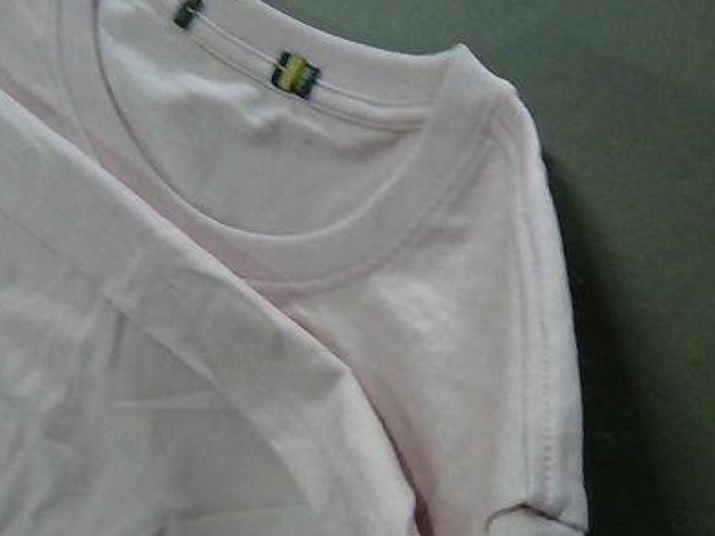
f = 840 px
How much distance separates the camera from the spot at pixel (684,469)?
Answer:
236 millimeters.
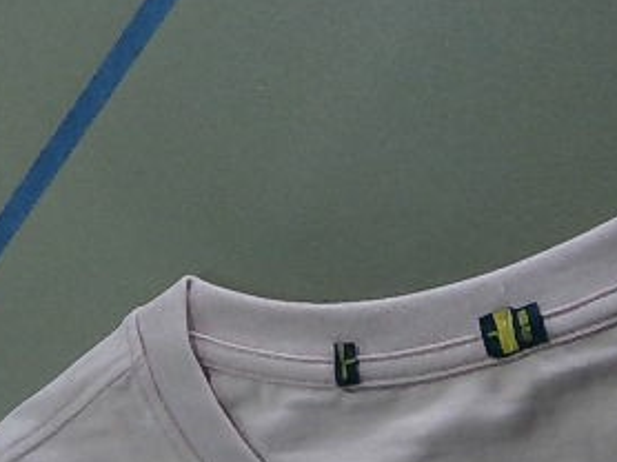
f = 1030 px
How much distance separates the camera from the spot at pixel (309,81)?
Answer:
312 millimeters.
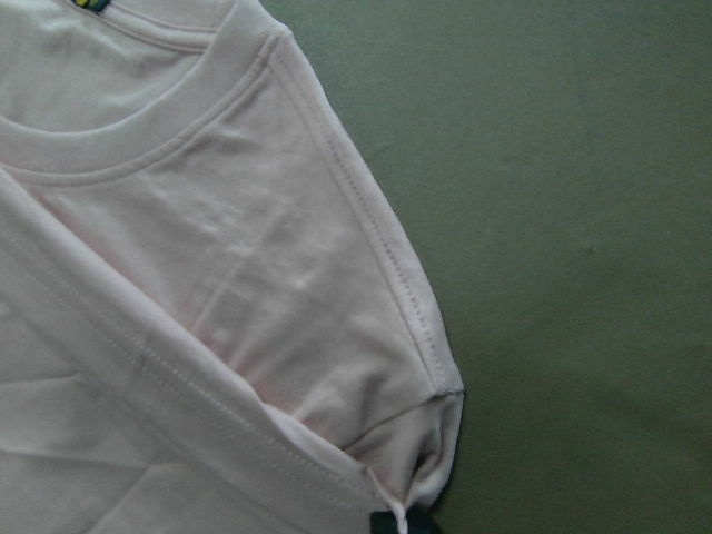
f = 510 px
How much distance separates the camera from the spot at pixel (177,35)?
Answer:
189 millimeters.
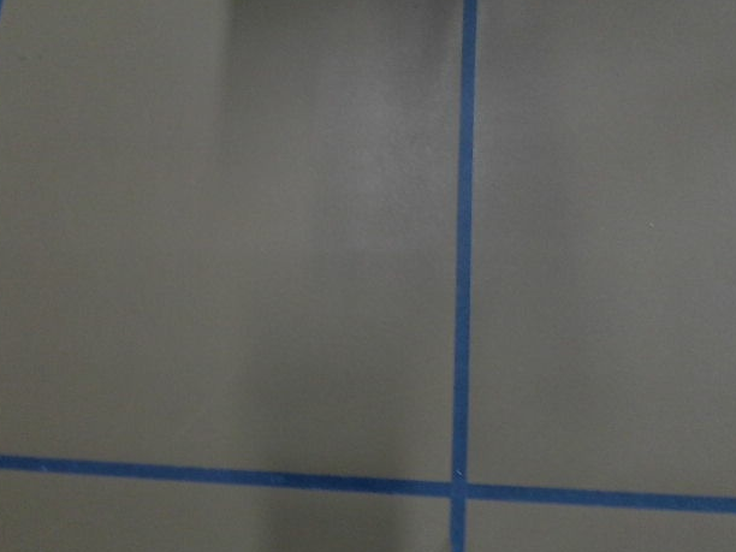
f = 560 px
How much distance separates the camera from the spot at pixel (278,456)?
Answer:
376 millimeters.
